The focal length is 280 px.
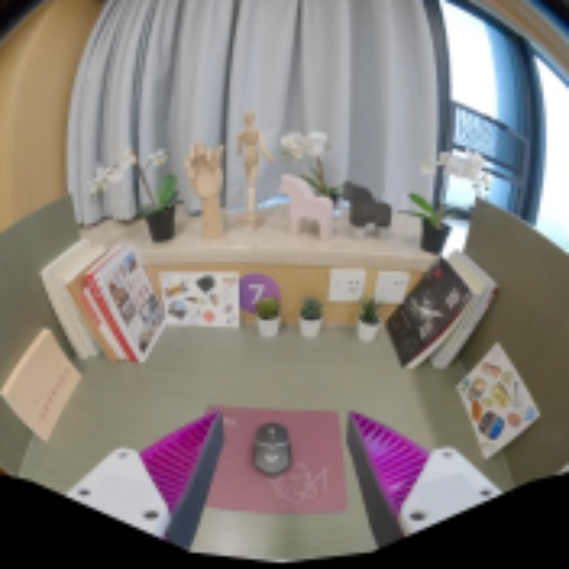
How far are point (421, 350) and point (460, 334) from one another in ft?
0.340

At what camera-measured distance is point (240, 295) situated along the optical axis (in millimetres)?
719

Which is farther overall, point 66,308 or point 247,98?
point 247,98

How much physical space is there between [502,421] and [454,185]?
108.8cm

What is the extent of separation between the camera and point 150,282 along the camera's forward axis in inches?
27.33

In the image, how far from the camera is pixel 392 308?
73.2cm

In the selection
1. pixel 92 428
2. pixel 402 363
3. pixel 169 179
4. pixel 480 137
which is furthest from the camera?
pixel 480 137

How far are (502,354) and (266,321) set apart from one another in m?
0.558

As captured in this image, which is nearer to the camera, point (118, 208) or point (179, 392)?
point (179, 392)

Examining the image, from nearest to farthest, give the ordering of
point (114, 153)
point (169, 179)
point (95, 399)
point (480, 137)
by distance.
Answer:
point (95, 399)
point (169, 179)
point (114, 153)
point (480, 137)

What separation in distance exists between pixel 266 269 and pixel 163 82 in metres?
0.835

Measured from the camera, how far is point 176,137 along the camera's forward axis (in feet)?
3.000

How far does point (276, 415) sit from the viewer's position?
0.503 meters

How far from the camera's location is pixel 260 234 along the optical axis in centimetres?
73.9

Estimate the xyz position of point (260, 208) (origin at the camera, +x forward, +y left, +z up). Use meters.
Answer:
(0.966, 0.084, 0.267)

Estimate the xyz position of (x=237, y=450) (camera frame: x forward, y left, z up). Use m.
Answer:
(0.430, 0.083, -0.290)

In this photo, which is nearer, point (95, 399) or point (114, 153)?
point (95, 399)

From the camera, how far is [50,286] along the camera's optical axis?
1.598 feet

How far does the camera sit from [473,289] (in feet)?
1.644

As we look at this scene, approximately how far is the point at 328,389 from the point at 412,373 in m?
0.214

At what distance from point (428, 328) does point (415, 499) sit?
604 millimetres

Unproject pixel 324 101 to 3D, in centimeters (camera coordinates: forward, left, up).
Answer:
(80.8, -13.7, 62.5)

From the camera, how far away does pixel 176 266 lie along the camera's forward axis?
681 mm
